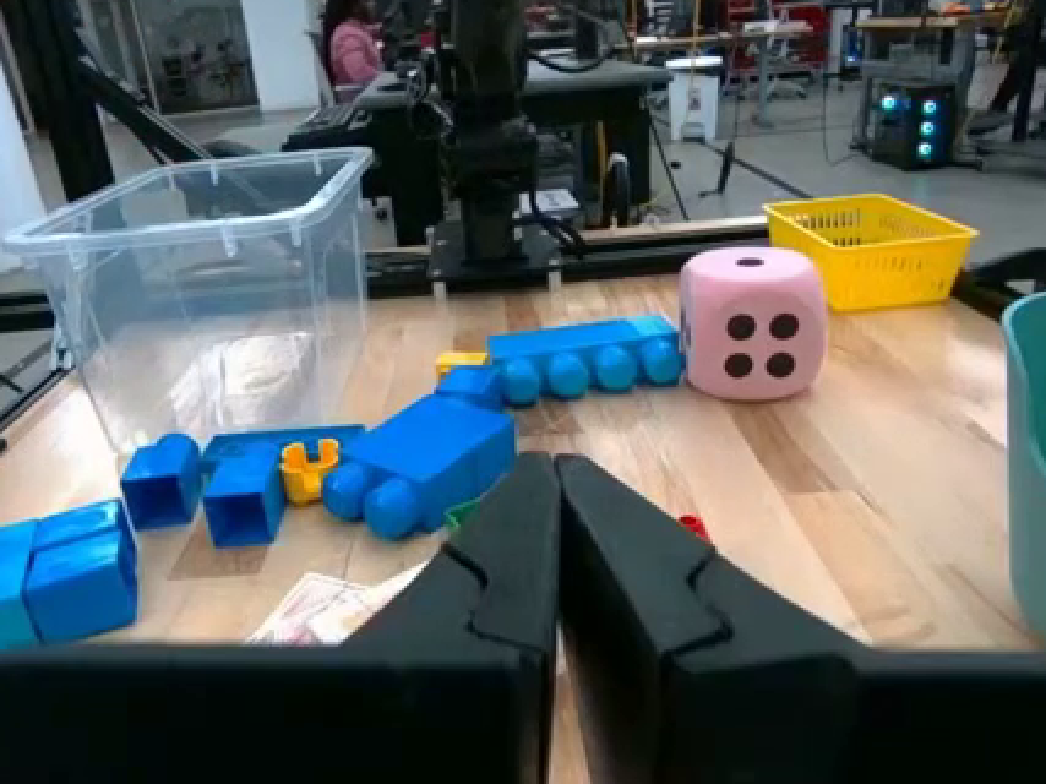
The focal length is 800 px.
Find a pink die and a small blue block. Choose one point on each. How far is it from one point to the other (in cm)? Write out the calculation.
Pink die: at (755, 312), depth ≈ 47.6 cm
Small blue block: at (471, 383), depth ≈ 49.2 cm
Gap across the image ≈ 17.6 cm
Depth gap = 49.2 − 47.6 = 1.6 cm
Straight-line distance = √(gap across the image² + depth gap²) = √(17.6² + 1.6²) = 17.7 cm
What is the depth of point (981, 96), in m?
4.586
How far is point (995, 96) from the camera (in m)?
4.489
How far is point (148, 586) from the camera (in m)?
0.381
